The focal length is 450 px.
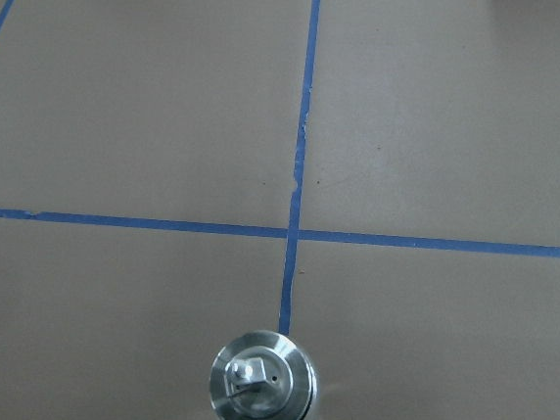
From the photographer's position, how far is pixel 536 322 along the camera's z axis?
39.0cm

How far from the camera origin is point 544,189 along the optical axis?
0.442 metres

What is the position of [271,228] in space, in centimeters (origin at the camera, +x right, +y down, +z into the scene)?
(-0.8, 1.8, 43.7)

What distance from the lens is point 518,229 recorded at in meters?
0.426

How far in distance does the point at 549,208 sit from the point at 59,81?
543 mm

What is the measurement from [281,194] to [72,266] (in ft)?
0.695

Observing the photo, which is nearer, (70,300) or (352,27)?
(70,300)

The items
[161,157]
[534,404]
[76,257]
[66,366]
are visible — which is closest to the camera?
[534,404]

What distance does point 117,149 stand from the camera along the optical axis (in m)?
0.482

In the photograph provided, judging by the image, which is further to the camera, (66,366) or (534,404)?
(66,366)

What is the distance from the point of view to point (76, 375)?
0.388m

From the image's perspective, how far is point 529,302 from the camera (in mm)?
398

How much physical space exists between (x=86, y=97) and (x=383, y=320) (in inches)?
15.80

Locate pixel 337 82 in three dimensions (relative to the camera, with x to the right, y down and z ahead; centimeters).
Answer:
(6.4, -14.2, 50.7)

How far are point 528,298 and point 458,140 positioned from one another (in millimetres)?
168

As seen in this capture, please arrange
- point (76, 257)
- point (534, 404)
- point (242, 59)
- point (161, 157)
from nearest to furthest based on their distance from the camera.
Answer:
1. point (534, 404)
2. point (76, 257)
3. point (161, 157)
4. point (242, 59)

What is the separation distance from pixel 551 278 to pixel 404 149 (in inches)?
7.04

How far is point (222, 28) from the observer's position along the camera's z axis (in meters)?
0.548

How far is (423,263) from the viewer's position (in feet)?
1.365

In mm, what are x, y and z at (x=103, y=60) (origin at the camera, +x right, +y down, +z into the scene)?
(-210, -178, 536)

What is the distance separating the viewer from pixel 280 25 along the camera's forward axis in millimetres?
546

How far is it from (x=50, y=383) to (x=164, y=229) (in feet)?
0.540
